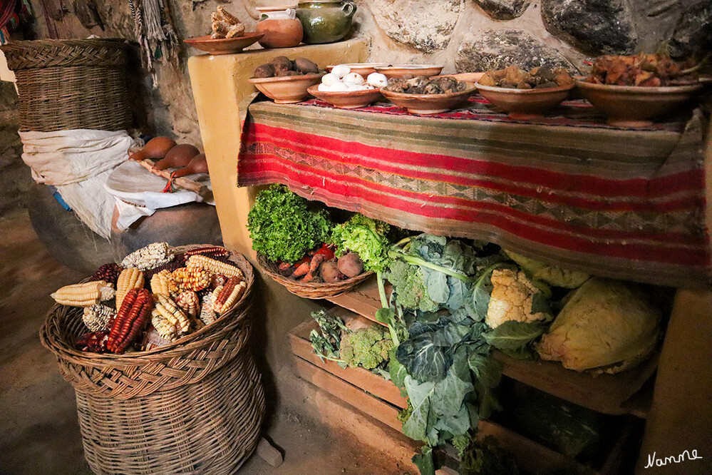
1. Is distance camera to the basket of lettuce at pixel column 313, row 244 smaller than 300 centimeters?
Yep
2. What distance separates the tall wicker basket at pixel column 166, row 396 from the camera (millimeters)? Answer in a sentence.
Along the camera's viewing axis, the tall wicker basket at pixel column 166, row 396 is 1340 millimeters out.
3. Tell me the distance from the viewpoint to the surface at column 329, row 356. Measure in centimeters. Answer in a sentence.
The surface at column 329, row 356 appears at a camera distance of 154.5 centimeters.
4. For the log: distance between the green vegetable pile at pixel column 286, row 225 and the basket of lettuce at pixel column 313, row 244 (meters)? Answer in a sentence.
The straight-line distance between the green vegetable pile at pixel column 286, row 225 and the basket of lettuce at pixel column 313, row 244 is 0.108 meters.
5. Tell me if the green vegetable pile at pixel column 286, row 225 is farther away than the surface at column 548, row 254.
Yep
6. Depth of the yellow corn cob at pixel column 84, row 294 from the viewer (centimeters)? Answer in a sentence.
The estimated depth of the yellow corn cob at pixel column 84, row 294 from the camera is 146.5 centimeters.
